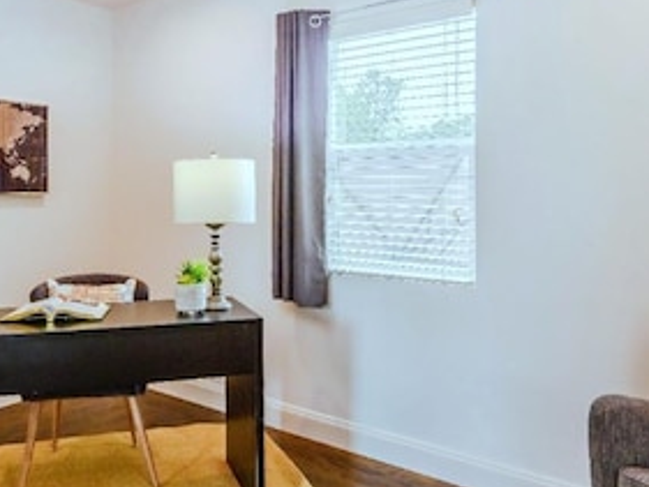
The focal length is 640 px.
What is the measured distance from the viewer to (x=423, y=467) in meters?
2.90

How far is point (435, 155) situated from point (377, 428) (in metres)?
1.27

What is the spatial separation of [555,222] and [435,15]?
100 centimetres

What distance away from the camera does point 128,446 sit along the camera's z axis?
2.99 metres

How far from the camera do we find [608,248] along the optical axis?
248 cm

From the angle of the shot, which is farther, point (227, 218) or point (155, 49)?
point (155, 49)

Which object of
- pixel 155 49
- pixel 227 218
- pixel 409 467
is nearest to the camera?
pixel 227 218

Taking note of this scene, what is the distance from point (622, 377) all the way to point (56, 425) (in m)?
2.32

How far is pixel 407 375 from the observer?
293 cm

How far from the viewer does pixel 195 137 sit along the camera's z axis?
3595 millimetres

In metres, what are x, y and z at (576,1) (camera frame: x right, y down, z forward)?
(0.92, -0.91, 2.47)

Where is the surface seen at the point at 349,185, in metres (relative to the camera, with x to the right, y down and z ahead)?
(0.10, -0.28, 3.05)

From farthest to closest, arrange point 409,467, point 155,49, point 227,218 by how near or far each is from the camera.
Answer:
point 155,49, point 409,467, point 227,218

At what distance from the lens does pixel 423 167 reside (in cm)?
285

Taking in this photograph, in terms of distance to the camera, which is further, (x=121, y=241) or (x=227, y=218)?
(x=121, y=241)

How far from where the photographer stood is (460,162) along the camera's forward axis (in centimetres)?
276

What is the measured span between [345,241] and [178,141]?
1275 millimetres

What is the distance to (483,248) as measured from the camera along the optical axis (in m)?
2.72

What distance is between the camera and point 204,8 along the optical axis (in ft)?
11.5

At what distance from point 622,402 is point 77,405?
9.00ft

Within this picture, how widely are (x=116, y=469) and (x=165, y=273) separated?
4.37 feet

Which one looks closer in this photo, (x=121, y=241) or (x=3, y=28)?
(x=3, y=28)

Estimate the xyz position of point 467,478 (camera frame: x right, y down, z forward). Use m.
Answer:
(0.56, 0.96, 2.80)
